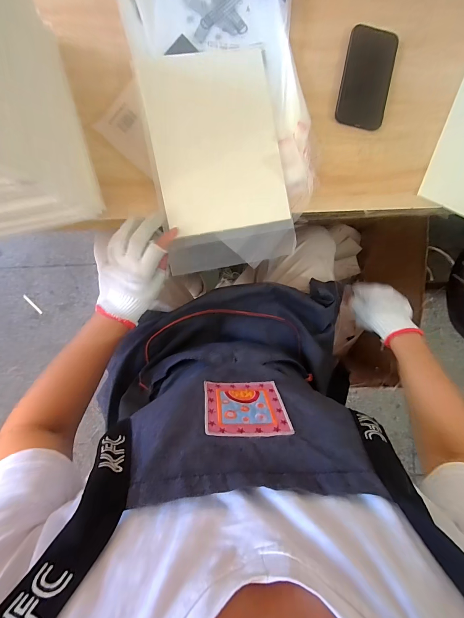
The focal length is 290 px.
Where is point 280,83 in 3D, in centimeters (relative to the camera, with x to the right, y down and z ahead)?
(7.3, -33.9, 43.2)

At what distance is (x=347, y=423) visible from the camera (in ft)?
0.94

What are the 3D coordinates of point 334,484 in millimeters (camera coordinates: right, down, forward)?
(77, 133, 218)

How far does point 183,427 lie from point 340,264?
1.08 meters

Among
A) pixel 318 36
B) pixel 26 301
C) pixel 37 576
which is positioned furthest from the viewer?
pixel 26 301

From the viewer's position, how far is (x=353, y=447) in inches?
9.97

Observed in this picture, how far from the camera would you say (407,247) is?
91.2 cm

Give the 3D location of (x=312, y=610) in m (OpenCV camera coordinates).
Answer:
(0.042, 0.156, 0.149)

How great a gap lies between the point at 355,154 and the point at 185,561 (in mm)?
540

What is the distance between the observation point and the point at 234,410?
11.17 inches

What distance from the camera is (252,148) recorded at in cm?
43.7

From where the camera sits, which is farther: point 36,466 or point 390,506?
point 36,466

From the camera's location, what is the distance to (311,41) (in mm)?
444

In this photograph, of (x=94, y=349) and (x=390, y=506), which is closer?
(x=390, y=506)

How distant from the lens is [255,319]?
0.54 metres

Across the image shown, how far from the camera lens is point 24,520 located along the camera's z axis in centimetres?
18.8

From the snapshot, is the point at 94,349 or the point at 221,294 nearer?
the point at 94,349

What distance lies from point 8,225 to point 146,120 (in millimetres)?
239

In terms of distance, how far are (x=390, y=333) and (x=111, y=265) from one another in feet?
1.46

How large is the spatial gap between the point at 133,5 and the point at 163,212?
0.29 m

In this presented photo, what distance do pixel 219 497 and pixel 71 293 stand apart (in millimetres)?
1318

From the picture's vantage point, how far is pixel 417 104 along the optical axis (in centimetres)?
45.3

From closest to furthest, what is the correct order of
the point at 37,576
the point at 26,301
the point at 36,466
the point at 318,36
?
the point at 37,576 < the point at 36,466 < the point at 318,36 < the point at 26,301
